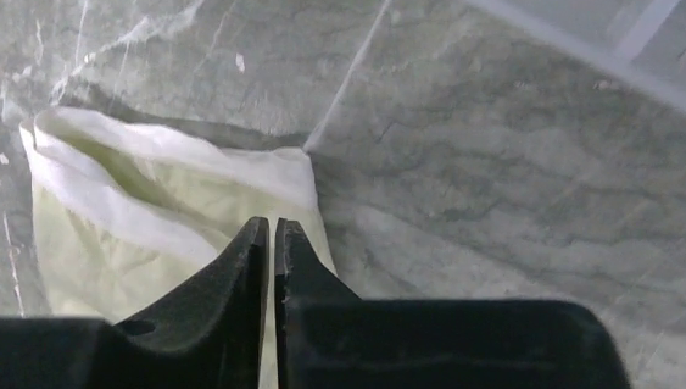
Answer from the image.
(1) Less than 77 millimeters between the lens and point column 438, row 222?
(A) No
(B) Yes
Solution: A
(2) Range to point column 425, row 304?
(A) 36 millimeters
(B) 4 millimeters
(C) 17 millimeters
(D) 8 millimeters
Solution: A
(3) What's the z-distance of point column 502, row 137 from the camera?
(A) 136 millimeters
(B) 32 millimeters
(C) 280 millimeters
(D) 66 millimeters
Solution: A
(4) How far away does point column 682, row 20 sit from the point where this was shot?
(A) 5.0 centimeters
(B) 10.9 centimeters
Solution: B
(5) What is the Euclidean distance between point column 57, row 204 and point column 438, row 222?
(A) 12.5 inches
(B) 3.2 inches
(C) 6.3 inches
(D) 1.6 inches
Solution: C
